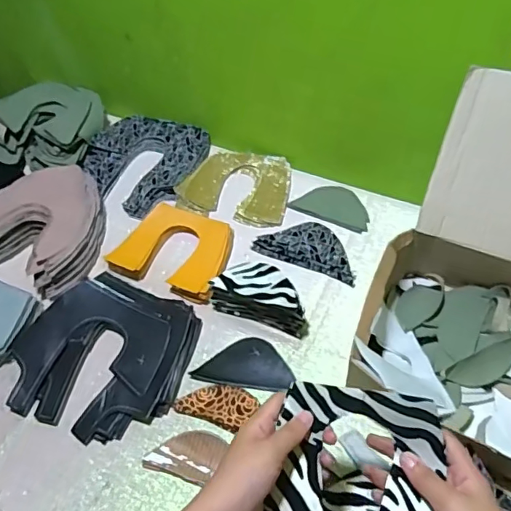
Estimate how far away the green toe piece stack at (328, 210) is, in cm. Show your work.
Opposite edges: (289, 201), (367, 229)
Real span: about 12.3 cm
Span in the image = sqrt((367 - 289)^2 + (229 - 201)^2) = 83 px
Focal length: about 520 px
Depth = focal length * real span / span in the image = 520 * 12.3 / 83 = 77.1 cm
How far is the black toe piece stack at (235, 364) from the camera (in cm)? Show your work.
Opposite edges: (189, 372), (290, 388)
Real span: about 12.6 cm
Span in the image = sqrt((290 - 189)^2 + (388 - 372)^2) = 102 px
Depth = focal length * real span / span in the image = 520 * 12.6 / 102 = 64.2 cm
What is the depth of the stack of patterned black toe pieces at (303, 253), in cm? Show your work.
Opposite edges: (253, 241), (355, 277)
Real span: about 15.1 cm
Span in the image = sqrt((355 - 253)^2 + (277 - 241)^2) = 108 px
Depth = focal length * real span / span in the image = 520 * 15.1 / 108 = 72.7 cm
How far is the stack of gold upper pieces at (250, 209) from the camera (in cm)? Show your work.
Opposite edges: (175, 188), (286, 206)
Real span: about 17.4 cm
Span in the image = sqrt((286 - 175)^2 + (206 - 188)^2) = 112 px
Depth = focal length * real span / span in the image = 520 * 17.4 / 112 = 80.8 cm
